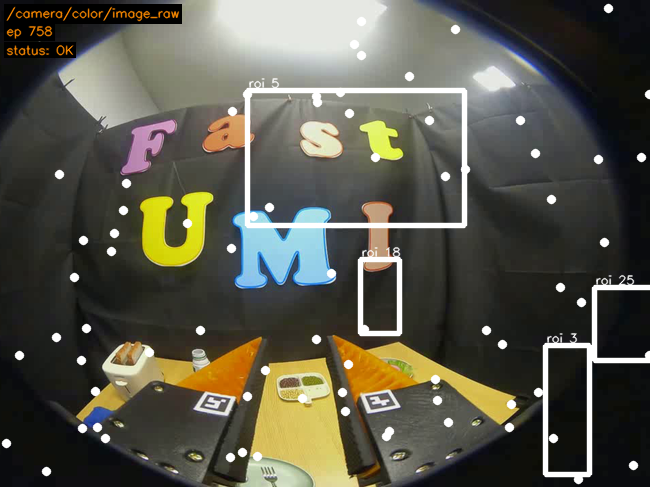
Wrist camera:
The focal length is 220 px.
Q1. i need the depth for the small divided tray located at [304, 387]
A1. Roughly 50.9 centimeters

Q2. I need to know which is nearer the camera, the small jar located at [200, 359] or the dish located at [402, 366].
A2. The small jar

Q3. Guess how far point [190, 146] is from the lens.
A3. Roughly 63.7 centimeters

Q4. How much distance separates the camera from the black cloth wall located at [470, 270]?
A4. Roughly 73.0 centimeters

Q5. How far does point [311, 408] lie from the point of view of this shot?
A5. Roughly 41.5 centimeters

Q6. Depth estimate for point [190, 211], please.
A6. Roughly 62.0 centimeters

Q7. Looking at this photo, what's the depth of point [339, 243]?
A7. Roughly 76.8 centimeters

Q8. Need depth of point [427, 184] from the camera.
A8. Roughly 89.1 centimeters

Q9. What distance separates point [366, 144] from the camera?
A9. Roughly 87.2 centimeters

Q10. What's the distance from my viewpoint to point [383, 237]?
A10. Roughly 82.5 centimeters

